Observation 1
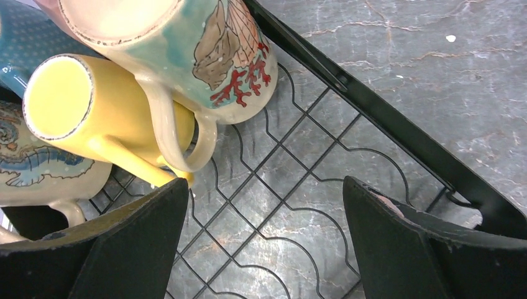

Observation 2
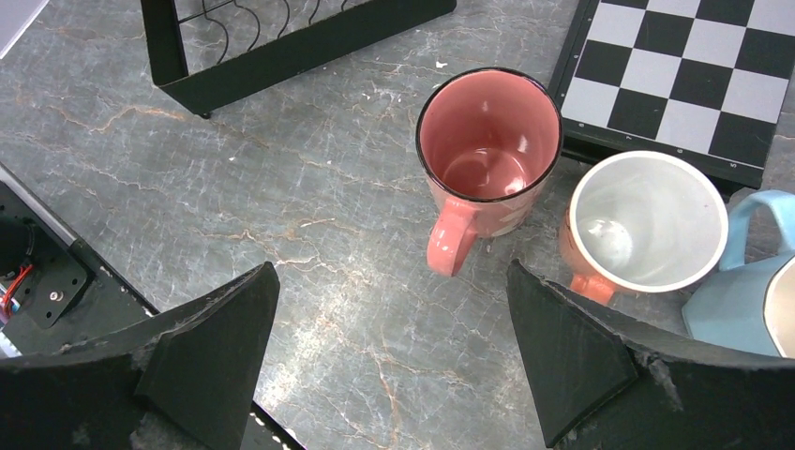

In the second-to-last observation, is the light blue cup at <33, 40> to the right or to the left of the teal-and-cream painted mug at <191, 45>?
left
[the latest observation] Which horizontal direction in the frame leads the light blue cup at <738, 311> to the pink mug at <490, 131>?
left
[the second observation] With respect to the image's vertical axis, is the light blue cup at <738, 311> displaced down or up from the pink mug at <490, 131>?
down
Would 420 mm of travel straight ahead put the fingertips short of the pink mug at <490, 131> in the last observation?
no
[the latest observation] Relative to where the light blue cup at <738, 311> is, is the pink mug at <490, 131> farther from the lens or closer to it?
farther
